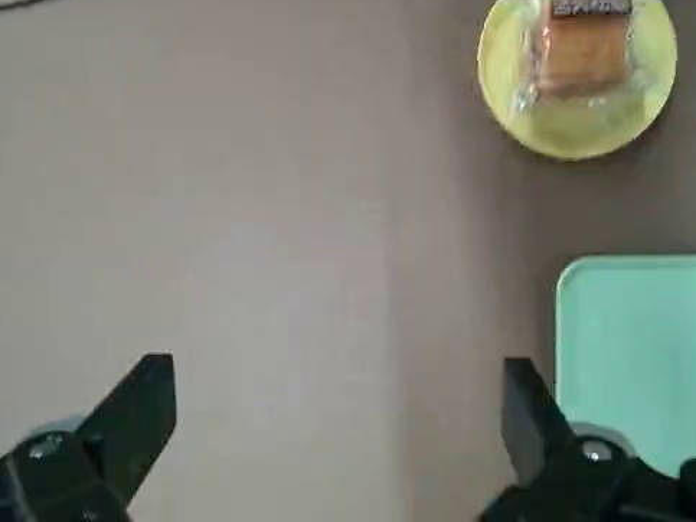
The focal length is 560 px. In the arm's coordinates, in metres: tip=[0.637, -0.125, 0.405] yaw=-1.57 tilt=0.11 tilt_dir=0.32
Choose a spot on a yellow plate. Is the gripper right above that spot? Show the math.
Yellow plate: pixel (556, 129)
Where the gripper would land: (384, 225)
Error right in the picture ≈ 0.168 m
Error up in the picture ≈ 0.094 m
Picture right, in the arm's axes = (cos(yaw), sin(yaw)) = (cos(-1.57), sin(-1.57)) = (0.001, -1.000)
Picture up, in the arm's axes = (-sin(yaw), cos(yaw)) = (1.000, 0.001)
Move = error right · picture right + error up · picture up = 0.168 · (0.001, -1.000) + 0.094 · (1.000, 0.001) = (0.094, -0.168) m
New position = tip + move = (0.637, -0.125) + (0.094, -0.168) = (0.731, -0.293) m
Distance to move = √(0.094² + (-0.168)²) = 0.193 m
Lined up (within 0.02 m)? 0.193 ≥ 0.02, so no
